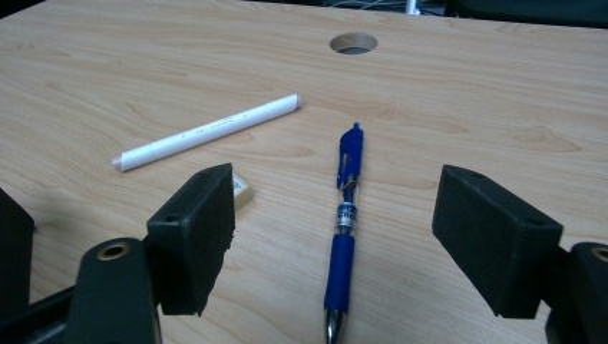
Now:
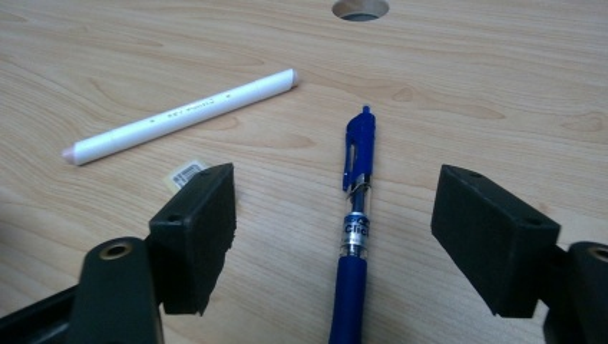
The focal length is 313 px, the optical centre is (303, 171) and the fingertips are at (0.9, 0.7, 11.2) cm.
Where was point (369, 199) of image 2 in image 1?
[357, 194]
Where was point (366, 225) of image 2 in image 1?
[354, 212]
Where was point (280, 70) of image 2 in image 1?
[286, 95]
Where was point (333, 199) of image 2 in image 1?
[329, 195]
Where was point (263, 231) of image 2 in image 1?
[274, 219]
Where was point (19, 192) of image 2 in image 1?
[76, 193]
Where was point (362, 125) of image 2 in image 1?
[352, 138]
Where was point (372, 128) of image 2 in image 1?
[360, 140]
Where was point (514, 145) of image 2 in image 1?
[474, 153]
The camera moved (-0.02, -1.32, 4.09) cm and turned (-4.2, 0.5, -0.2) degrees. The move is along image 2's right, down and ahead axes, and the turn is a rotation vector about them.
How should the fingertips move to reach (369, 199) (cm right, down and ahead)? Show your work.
In image 1: (357, 194)
Lens distortion: small
With the camera's turn undone = (357, 194) rotated by (4.2, -0.5, 0.2) degrees = (354, 171)
Disparity in y = 171 − 199 = -28 px
Pixels from centre = 171 − 171 = 0 px
Depth = (focal length × move down − pixels from centre × move ahead) ÷ disparity = (313 × (-1.32) − 0 × 4.09) ÷ (-28) = (-413.16 − 0) ÷ (-28) = -413.16 ÷ (-28) = 14.8 cm
Right of the camera = (x − centre x) × depth ÷ focal length = (369 − 303) × 14.8 ÷ 313 = 3.1 cm
Down from the camera = (y − centre y) × depth ÷ focal length = (199 − 171) × 14.8 ÷ 313 = 1.3 cm
From the fingertips = (right, down, depth) − fingertips = (3.1, 1.3, 14.8) − (0.9, 0.7, 11.2) = (2.2, 0.6, 3.6) cm
If I closed now, would that point be between the fingertips? no
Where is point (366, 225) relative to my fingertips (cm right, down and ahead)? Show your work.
In image 1: (354, 212)
Lens distortion: small
With the camera's turn undone = (354, 212) rotated by (4.2, -0.5, 0.2) degrees = (351, 189)
Disparity in y = 189 − 225 = -36 px
Pixels from centre = 189 − 171 = 18 px
Depth = (focal length × move down − pixels from centre × move ahead) ÷ disparity = (313 × (-1.32) − 18 × 4.09) ÷ (-36) = (-413.16 − 73.62) ÷ (-36) = -486.78 ÷ (-36) = 13.5 cm
Right of the camera = (x − centre x) × depth ÷ focal length = (366 − 303) × 13.5 ÷ 313 = 2.7 cm
Down from the camera = (y − centre y) × depth ÷ focal length = (225 − 171) × 13.5 ÷ 313 = 2.3 cm
From the fingertips = (right, down, depth) − fingertips = (2.7, 2.3, 13.5) − (0.9, 0.7, 11.2) = (1.8, 1.6, 2.3) cm
If I closed now, would that point be between the fingertips? no
